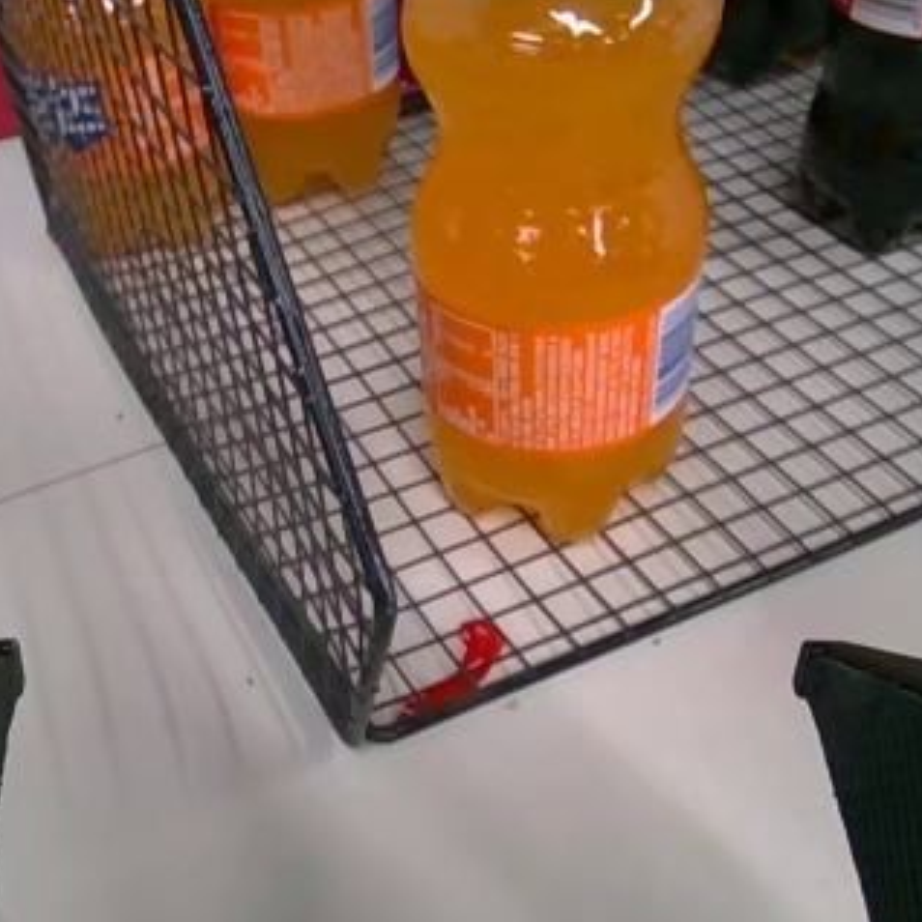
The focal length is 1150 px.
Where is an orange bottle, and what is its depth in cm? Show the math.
Position in the image: (561, 201)
Opposite edges: (413, 211), (705, 211)
Apparent span = 705 - 413 = 292 px
True span ≈ 6.1 cm
Distance from the camera = focal length * true span / apparent span = 1150 * 6.1 / 292 = 24.0 cm
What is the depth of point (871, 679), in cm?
9.1
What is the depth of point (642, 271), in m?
0.234
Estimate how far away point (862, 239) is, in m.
0.351
